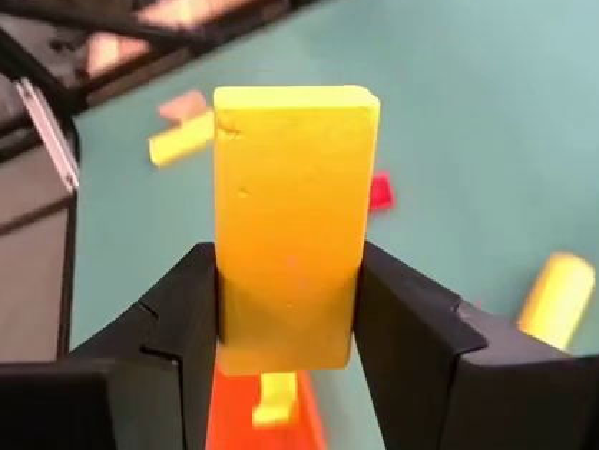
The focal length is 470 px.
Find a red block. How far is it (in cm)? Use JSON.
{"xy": [381, 187], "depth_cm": 42.4}
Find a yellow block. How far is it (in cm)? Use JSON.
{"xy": [295, 133], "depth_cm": 8.1}
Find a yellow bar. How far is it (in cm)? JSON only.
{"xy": [562, 290], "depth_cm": 31.0}
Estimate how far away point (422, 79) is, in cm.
46.8
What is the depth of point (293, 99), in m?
0.080
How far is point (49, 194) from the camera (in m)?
0.673
